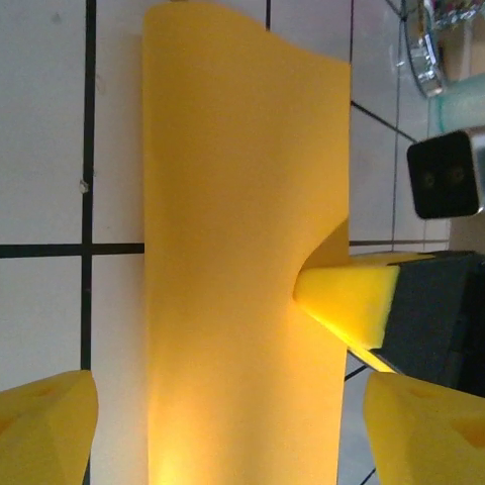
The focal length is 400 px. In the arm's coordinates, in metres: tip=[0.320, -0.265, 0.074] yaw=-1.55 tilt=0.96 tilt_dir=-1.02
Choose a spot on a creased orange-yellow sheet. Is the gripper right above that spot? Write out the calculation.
Creased orange-yellow sheet: pixel (247, 126)
Spot straight below the gripper: (81, 342)
Offset right in the picture ≈ 0.054 m
Offset up in the picture ≈ 0.078 m
Picture right, in the arm's axes = (cos(yaw), sin(yaw)) = (cos(-1.55), sin(-1.55)) = (0.021, -1.000)
Picture up, in the arm's axes = (-sin(yaw), cos(yaw)) = (1.000, 0.021)
Move = offset right × picture right + offset up × picture up = 0.054 × (0.021, -1.000) + 0.078 × (1.000, 0.021) = (0.079, -0.052) m
New position = tip + move = (0.320, -0.265) + (0.079, -0.052) = (0.399, -0.317) m
Distance to move = √(0.079² + (-0.052)²) = 0.095 m
Lined up (within 0.02 m)? 0.095 ≥ 0.02, so no
